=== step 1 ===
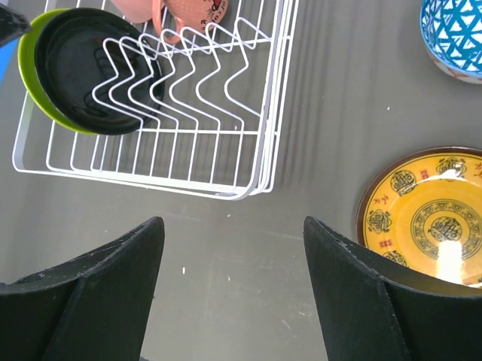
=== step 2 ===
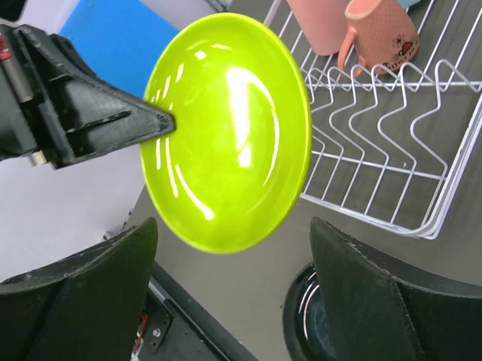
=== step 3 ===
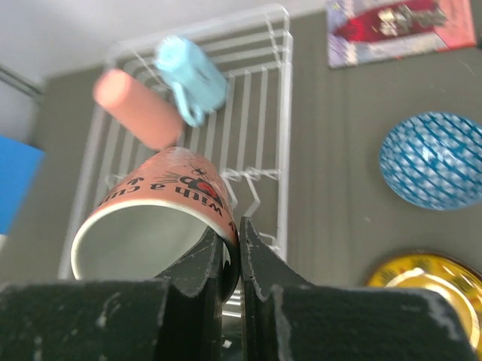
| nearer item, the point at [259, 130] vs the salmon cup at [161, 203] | The salmon cup at [161, 203]. |
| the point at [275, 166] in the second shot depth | 18.0 cm. |
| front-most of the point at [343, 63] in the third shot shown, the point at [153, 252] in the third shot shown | The point at [153, 252] in the third shot shown. |
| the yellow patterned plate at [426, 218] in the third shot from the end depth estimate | 26.6 cm. |
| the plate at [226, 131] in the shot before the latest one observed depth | 20.8 cm. |
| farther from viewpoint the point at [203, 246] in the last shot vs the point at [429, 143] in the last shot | The point at [429, 143] in the last shot. |
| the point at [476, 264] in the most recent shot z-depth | 34.0 cm. |
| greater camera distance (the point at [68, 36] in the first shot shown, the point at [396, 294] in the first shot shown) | The point at [68, 36] in the first shot shown. |
